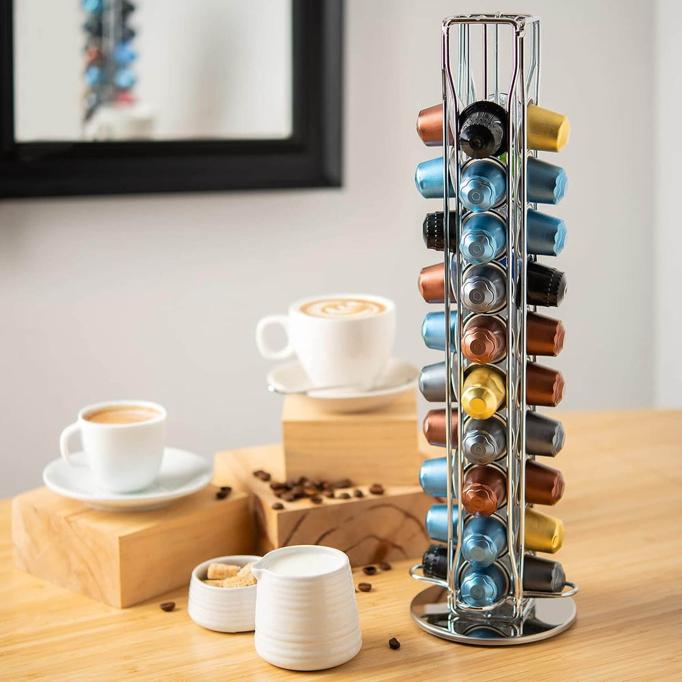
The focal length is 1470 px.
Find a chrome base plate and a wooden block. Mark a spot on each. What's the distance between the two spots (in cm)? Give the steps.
Chrome base plate: pixel (490, 627), depth ≈ 103.4 cm
Wooden block: pixel (126, 542), depth ≈ 109.7 cm
Difference in the image plane ≈ 27.0 cm
Depth difference = 109.7 − 103.4 = 6.3 cm
Distance = √(difference in the image plane² + depth difference²) = √(27.0² + 6.3²) = 27.7 cm
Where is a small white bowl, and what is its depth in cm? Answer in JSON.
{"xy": [222, 599], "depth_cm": 104.6}
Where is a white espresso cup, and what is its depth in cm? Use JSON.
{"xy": [336, 337], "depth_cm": 119.9}
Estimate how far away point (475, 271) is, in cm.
99.2
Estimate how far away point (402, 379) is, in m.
1.262
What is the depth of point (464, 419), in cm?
101.3
